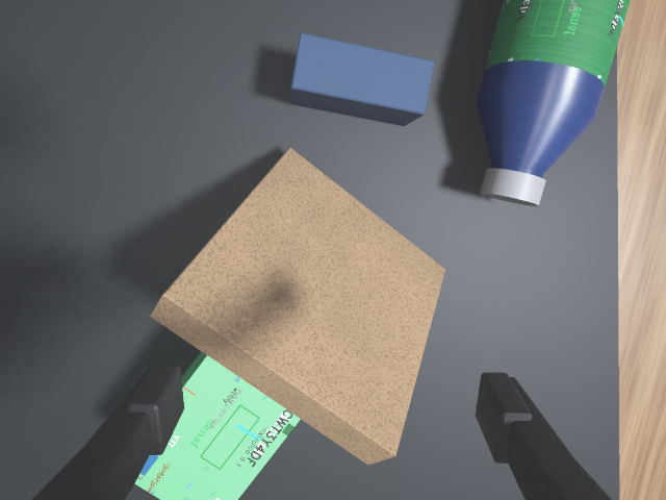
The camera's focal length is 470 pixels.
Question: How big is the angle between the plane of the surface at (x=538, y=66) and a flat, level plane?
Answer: 32 deg

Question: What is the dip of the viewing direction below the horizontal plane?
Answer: 81 deg

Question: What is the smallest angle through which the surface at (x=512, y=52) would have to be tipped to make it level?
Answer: 60 deg

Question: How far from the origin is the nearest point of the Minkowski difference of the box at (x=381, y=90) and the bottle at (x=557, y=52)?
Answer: 0.030 meters

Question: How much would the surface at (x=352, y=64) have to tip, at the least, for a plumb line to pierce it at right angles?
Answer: 0 deg

